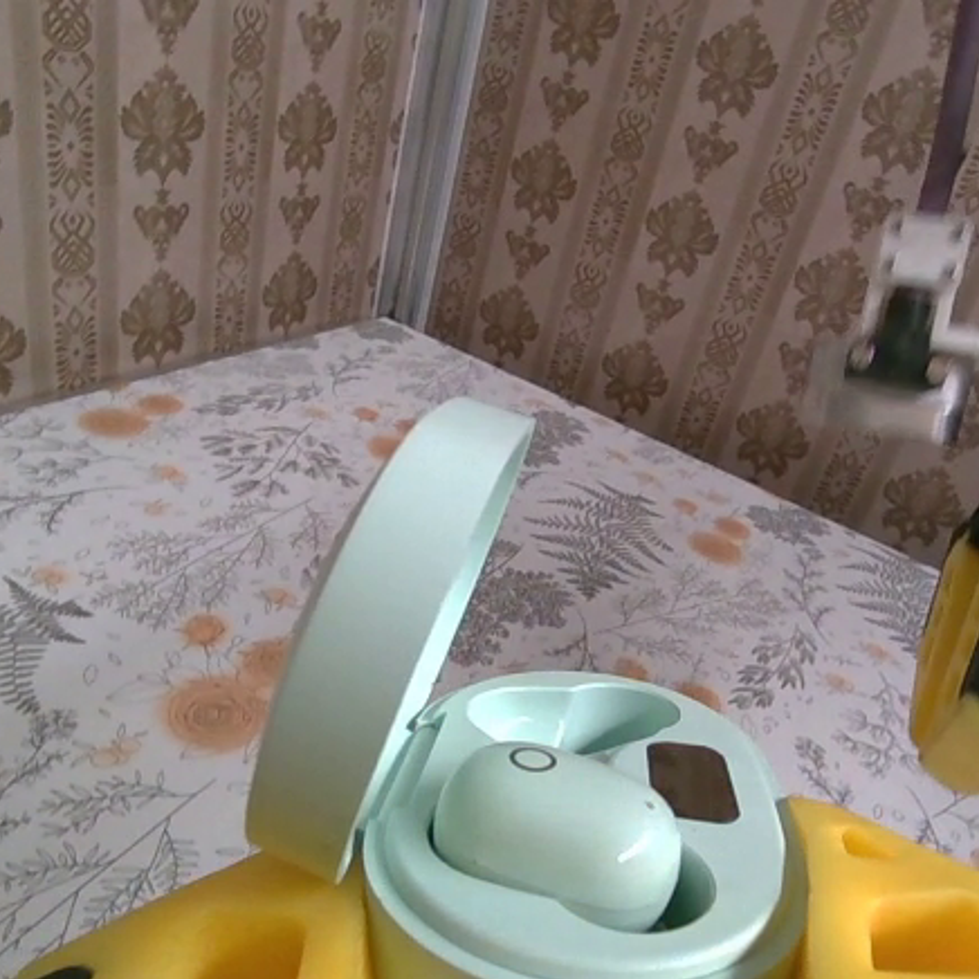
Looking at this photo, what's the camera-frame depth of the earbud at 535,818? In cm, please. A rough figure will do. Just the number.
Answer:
7
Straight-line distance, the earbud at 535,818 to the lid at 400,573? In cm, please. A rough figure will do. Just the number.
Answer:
2
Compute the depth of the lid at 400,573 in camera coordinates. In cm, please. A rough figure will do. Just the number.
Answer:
6
